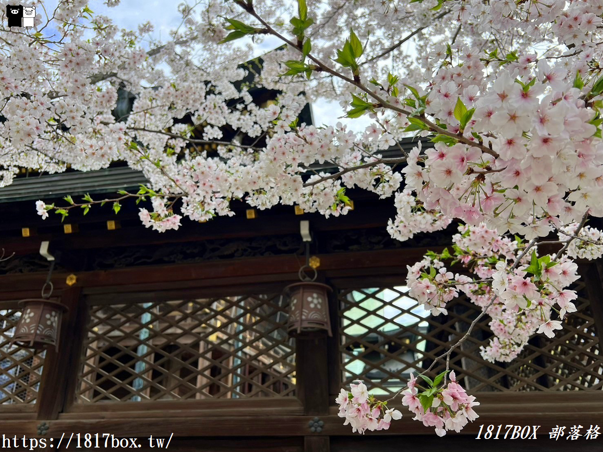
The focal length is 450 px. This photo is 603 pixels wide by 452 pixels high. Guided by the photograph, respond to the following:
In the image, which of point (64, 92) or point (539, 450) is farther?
point (64, 92)

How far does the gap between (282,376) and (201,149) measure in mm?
3576

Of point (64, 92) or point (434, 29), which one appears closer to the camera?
point (64, 92)

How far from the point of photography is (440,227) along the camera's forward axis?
348 cm

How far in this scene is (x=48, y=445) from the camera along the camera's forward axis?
3770 millimetres

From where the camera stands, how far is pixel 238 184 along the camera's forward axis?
9.53 feet

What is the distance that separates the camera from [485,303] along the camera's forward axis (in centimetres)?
352

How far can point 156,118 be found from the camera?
200 inches

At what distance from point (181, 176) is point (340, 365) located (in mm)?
2087

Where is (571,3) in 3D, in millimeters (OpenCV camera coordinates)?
(1291, -1066, 2150)

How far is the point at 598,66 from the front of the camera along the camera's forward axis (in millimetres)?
1946

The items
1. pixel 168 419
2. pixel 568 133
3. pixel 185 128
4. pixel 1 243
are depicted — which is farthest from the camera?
pixel 185 128

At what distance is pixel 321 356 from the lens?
3747 mm

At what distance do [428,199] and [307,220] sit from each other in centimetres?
246

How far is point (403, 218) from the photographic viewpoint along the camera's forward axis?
3203mm

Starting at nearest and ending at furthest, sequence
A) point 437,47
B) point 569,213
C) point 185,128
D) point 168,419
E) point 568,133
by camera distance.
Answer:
point 568,133 → point 569,213 → point 437,47 → point 168,419 → point 185,128

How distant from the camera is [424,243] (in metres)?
4.11

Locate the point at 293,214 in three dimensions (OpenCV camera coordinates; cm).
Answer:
(-8, -10, 414)

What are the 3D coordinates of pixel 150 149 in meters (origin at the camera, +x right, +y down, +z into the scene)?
(-1.67, -0.85, 4.95)

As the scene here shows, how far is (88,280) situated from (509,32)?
4394 mm

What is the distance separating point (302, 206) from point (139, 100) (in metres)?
3.01

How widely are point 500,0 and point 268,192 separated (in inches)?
65.8
